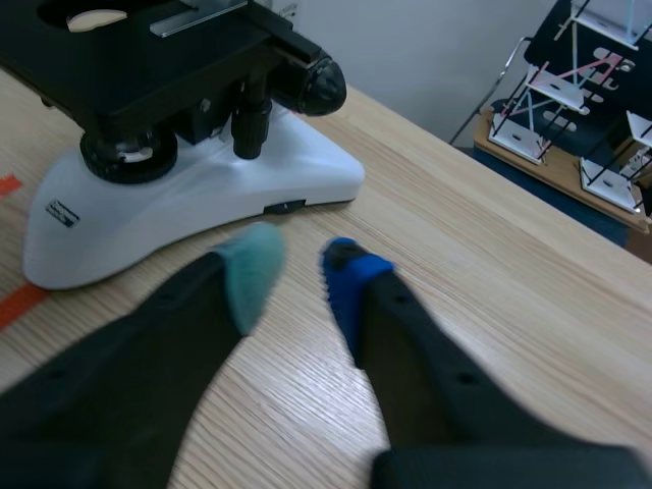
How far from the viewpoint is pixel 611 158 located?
1113 mm

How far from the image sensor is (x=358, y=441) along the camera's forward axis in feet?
0.96

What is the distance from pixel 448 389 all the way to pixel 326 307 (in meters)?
0.29

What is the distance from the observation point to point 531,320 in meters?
0.40

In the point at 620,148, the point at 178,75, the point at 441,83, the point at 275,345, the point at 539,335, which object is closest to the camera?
the point at 178,75

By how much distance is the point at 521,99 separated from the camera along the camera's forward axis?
1.07 metres

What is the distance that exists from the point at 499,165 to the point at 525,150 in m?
0.11

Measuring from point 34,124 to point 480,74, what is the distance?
1377 millimetres

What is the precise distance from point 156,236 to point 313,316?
0.14m

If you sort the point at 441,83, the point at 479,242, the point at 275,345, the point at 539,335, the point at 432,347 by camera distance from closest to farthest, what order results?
the point at 432,347
the point at 275,345
the point at 539,335
the point at 479,242
the point at 441,83

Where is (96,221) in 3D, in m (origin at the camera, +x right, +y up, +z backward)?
(-0.163, 0.014, -0.272)

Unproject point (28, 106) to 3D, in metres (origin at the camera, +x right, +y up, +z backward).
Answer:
(-0.301, 0.134, -0.388)

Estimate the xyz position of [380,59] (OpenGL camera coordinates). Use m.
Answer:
(0.154, 0.587, -1.274)

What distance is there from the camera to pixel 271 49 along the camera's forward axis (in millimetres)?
235

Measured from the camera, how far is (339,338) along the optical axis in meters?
0.34

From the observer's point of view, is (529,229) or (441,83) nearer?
(529,229)

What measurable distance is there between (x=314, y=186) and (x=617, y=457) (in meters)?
0.34

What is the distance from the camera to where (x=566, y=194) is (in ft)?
3.44

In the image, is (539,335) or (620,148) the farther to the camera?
(620,148)

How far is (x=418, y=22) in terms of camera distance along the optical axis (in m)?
1.20

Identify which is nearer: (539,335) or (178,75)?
(178,75)

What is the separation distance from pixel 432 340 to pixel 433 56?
1417 millimetres

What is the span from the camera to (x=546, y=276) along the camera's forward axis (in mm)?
441
